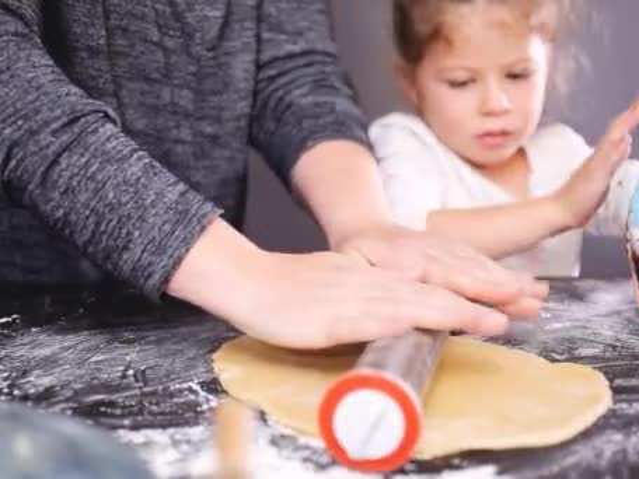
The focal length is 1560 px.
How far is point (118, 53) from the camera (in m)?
1.218
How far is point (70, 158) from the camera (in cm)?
97.4
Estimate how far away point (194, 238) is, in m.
0.967
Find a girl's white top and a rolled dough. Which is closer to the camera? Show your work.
Girl's white top: pixel (467, 186), depth: about 146.9 cm
Rolled dough: pixel (451, 397), depth: about 94.1 cm
Comparison: 94.1 < 146.9
Closer: rolled dough
